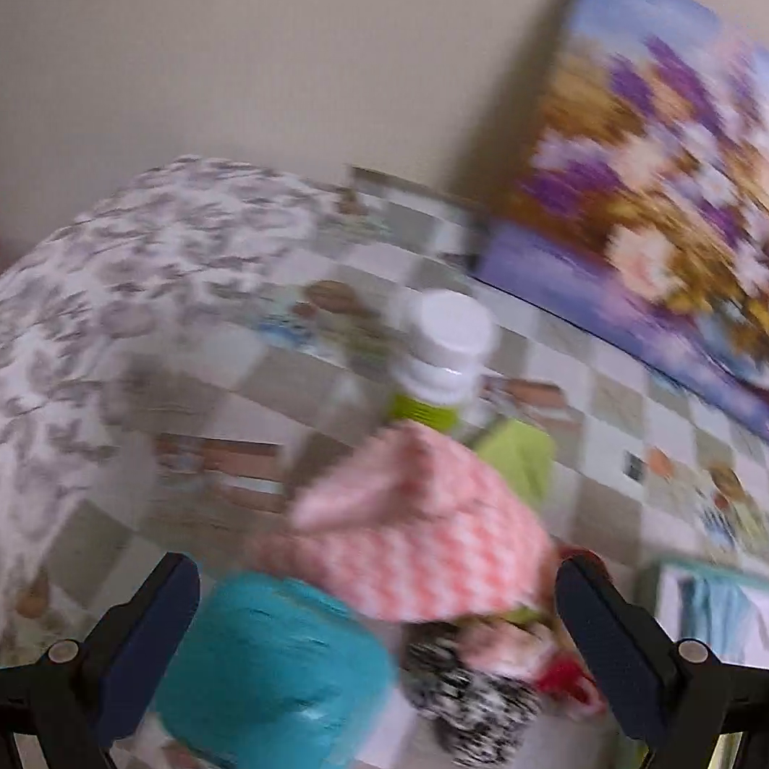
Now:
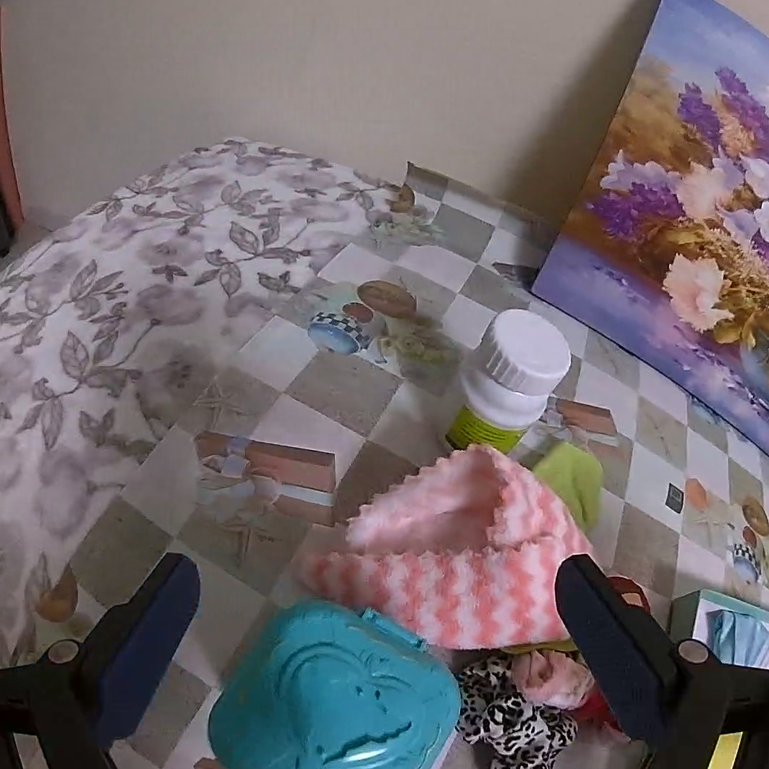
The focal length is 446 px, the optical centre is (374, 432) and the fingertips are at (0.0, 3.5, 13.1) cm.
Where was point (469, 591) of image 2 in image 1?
[405, 563]
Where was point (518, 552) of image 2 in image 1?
[447, 521]
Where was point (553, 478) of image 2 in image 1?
[496, 453]
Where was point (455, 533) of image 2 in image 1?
[390, 509]
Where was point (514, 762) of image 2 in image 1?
[472, 736]
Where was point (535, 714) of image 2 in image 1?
[487, 686]
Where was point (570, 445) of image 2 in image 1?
[518, 422]
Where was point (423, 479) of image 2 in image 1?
[358, 460]
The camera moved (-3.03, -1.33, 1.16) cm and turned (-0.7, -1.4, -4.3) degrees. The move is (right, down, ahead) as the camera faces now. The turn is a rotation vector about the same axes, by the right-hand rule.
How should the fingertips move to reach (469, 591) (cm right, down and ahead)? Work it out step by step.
In image 1: (405, 563)
Lens distortion: too large to triangulate
Depth ≈ 20.1 cm
Right of the camera ≈ 4.6 cm
Down from the camera ≈ 7.6 cm
Offset = (right, down, depth) - fingertips = (4.6, 7.6, 20.1) - (0.0, 3.5, 13.1) = (4.6, 4.1, 7.0) cm
If I closed now, would that point be between the fingertips? no
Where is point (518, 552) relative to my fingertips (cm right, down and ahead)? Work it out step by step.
In image 1: (447, 521)
Lens distortion: too large to triangulate
Depth ≈ 19.4 cm
Right of the camera ≈ 6.7 cm
Down from the camera ≈ 5.5 cm
Offset = (right, down, depth) - fingertips = (6.7, 5.5, 19.4) - (0.0, 3.5, 13.1) = (6.7, 2.0, 6.3) cm
If I closed now, would that point be between the fingertips? no
